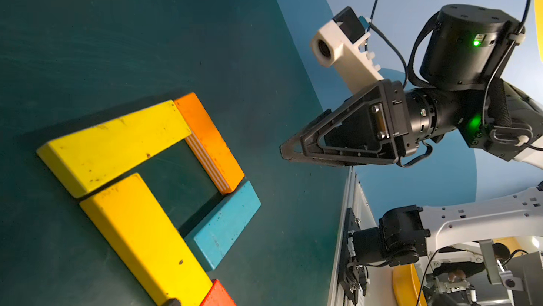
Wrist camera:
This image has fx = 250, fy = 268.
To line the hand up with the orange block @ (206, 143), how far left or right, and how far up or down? left: 8.6 cm; up: 0.0 cm
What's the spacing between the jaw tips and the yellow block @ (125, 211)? 11.4 cm
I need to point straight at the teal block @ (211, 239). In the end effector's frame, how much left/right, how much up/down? left: 7.2 cm; down: 5.0 cm
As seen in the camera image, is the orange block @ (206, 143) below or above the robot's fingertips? above
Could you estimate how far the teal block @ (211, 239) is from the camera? 18.8 cm
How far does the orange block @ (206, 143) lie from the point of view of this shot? 21.1 cm
